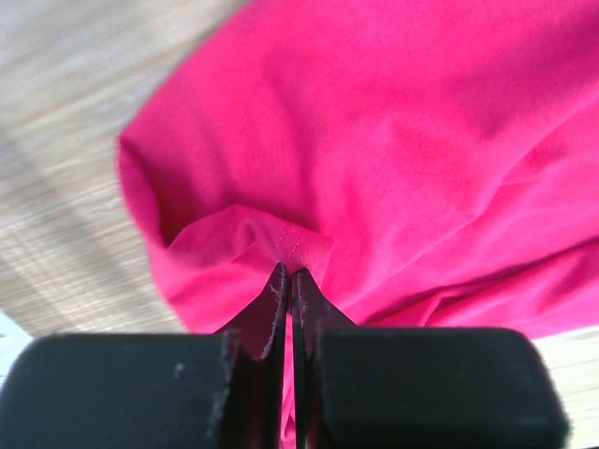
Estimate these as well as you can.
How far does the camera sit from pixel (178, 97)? about 12.9 cm
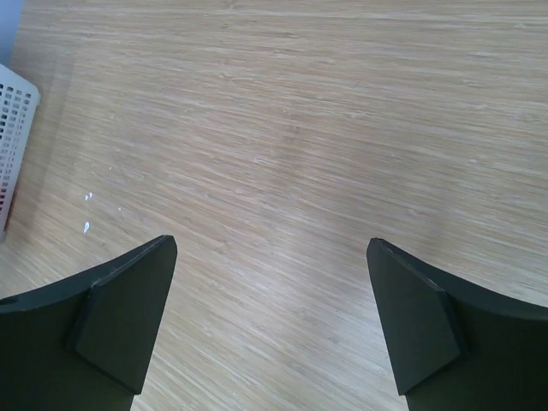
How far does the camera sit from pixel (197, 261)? about 36.4 cm
